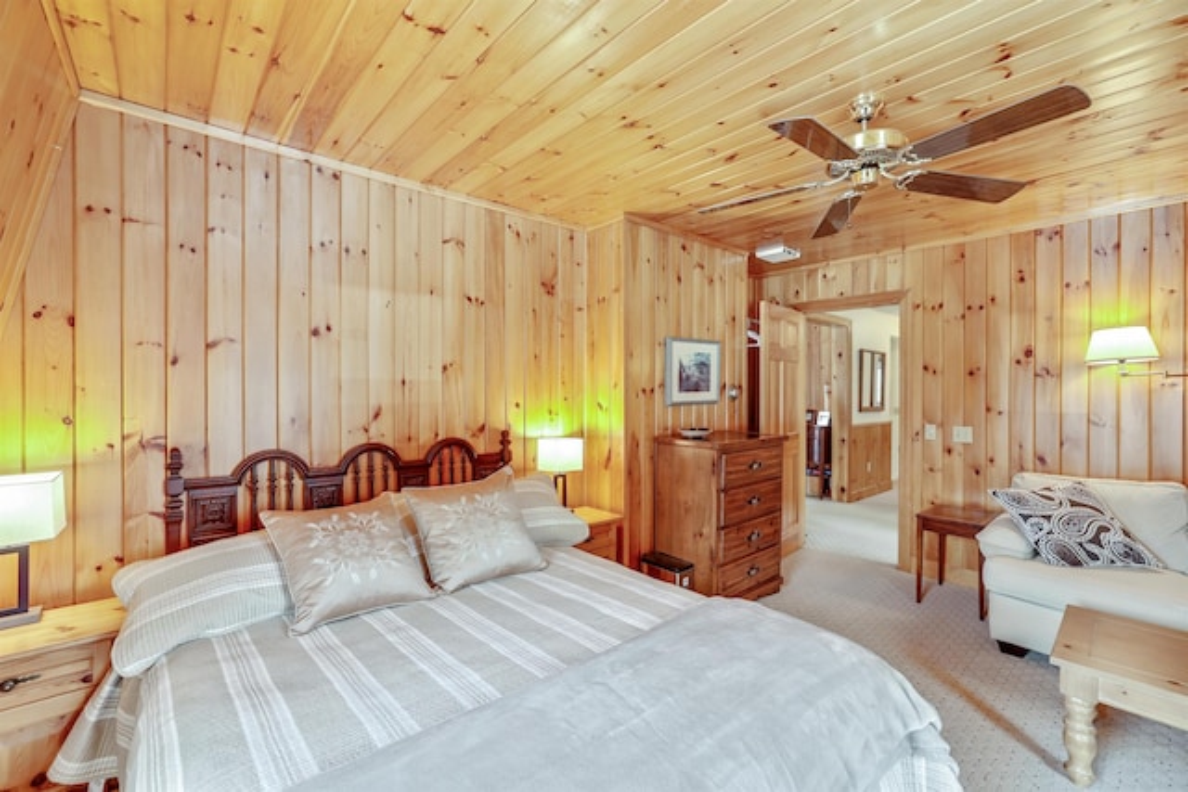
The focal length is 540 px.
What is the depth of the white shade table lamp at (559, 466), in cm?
314.1
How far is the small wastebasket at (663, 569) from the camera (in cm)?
333.7
